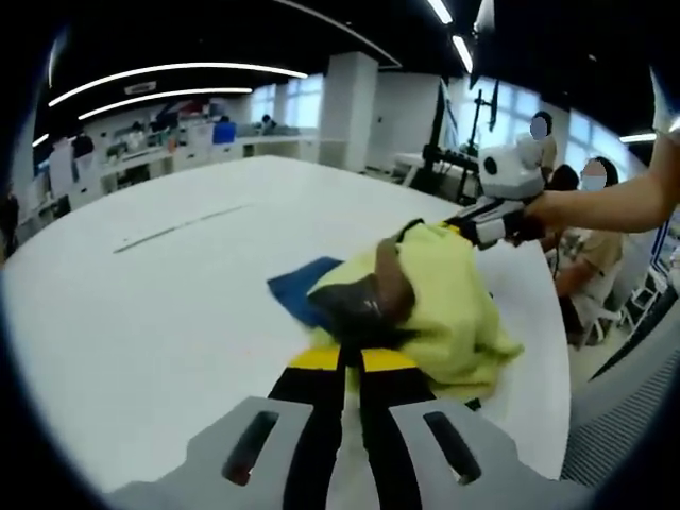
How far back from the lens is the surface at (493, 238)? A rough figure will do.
Close to 8 inches.
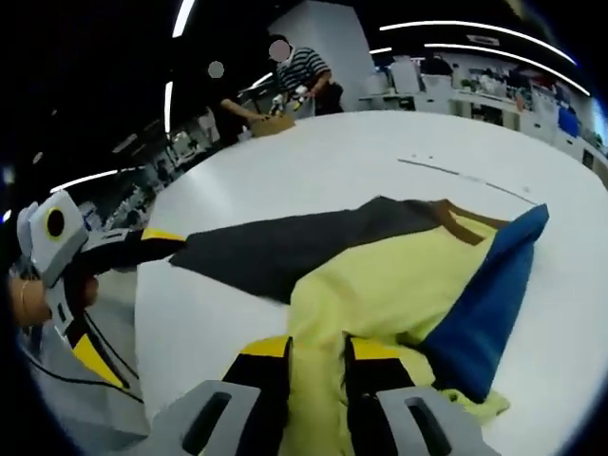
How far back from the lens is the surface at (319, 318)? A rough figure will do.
Close to 6 inches.
